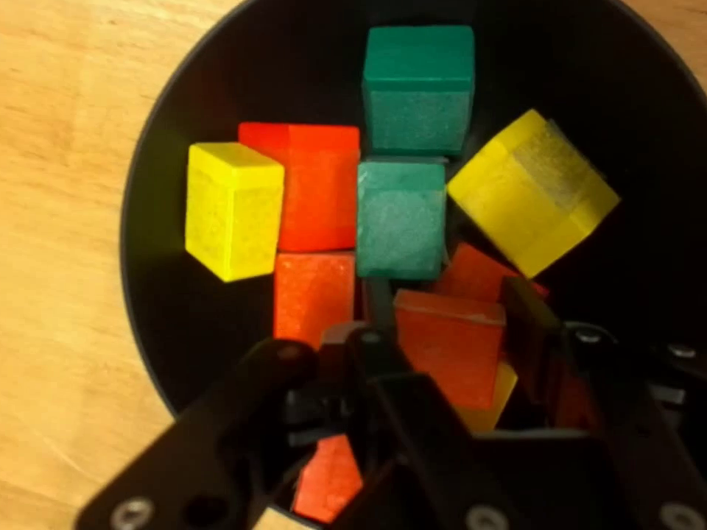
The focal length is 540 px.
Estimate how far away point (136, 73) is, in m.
0.219
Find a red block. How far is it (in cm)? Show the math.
Position in the image: (316, 149)
Edge pixels: (294, 251), (300, 125)
Span in pixels = √((300 − 294)² + (251 − 125)²) = 126 px
Real span ≈ 4.1 cm
Depth = focal length × real span / span in pixels = 540 × 4.1 / 126 = 17.6 cm
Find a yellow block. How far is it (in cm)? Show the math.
Position in the image: (529, 188)
Edge pixels: (486, 143), (578, 243)
Span in pixels = √((578 − 486)² + (243 − 143)²) = 136 px
Real span ≈ 4.2 cm
Depth = focal length × real span / span in pixels = 540 × 4.2 / 136 = 16.7 cm
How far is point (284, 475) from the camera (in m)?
0.113
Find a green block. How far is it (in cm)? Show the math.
Position in the image: (417, 85)
Edge pixels: (363, 90), (473, 90)
Span in pixels = 473 − 363 = 110 px
Real span ≈ 3.4 cm
Depth = focal length × real span / span in pixels = 540 × 3.4 / 110 = 16.7 cm
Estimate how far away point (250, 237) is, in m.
0.167
